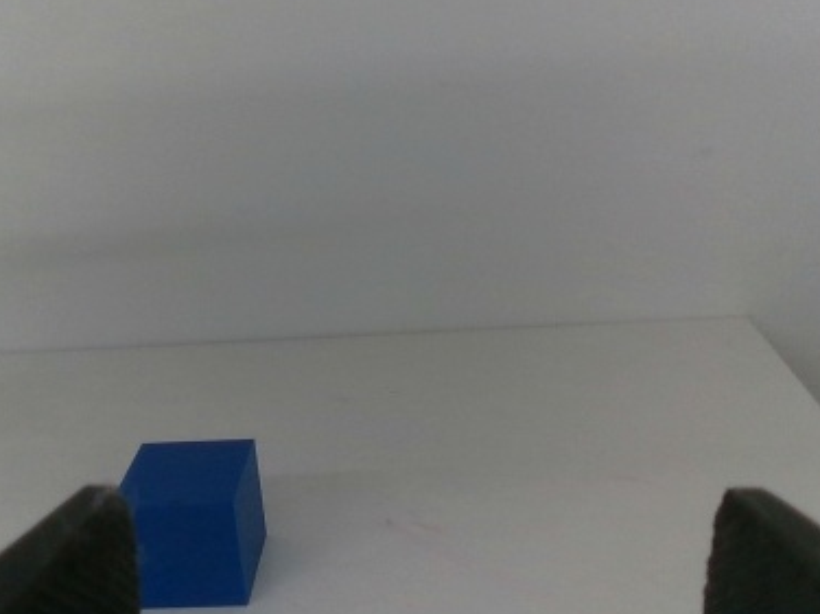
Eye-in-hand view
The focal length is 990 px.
Report fingertip-to-blue cube range. Roughly is fine.
The separation between the fingertips and the blue cube measures 0.30 m.
